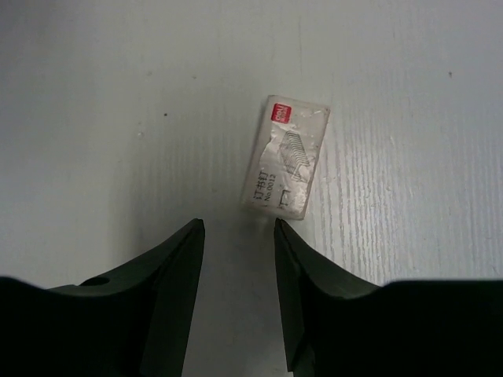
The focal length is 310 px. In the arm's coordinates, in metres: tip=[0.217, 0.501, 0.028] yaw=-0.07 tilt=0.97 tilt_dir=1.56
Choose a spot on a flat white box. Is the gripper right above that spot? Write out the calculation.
Flat white box: at (285, 155)
Going straight down, the gripper lands at: (240, 226)
Offset right in the image ~ 0.022 m
Offset up in the image ~ 0.034 m
Image right, in the arm's axes = (cos(yaw), sin(yaw)) = (cos(-0.07), sin(-0.07)) = (0.998, -0.070)
Image up, in the arm's axes = (-sin(yaw), cos(yaw)) = (0.070, 0.998)
Move = offset right * image right + offset up * image up = 0.022 * (0.998, -0.070) + 0.034 * (0.070, 0.998) = (0.024, 0.032) m
Target = tip + move = (0.217, 0.501) + (0.024, 0.032) = (0.241, 0.533) m
Distance to move = sqrt(0.024**2 + 0.032**2) = 0.040 m
Lined up (within 0.02 m)? 0.040 >= 0.02, so no
